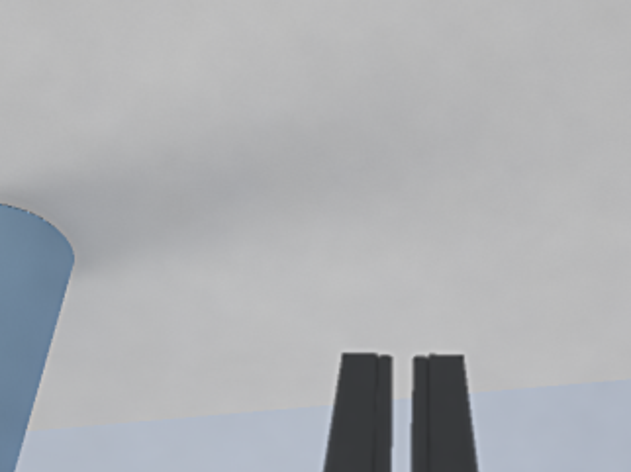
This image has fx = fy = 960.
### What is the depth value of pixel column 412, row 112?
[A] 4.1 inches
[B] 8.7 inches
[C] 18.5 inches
[B]

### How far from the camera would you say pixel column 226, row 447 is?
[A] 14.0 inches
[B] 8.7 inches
[A]

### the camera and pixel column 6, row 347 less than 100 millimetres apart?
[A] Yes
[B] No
[B]

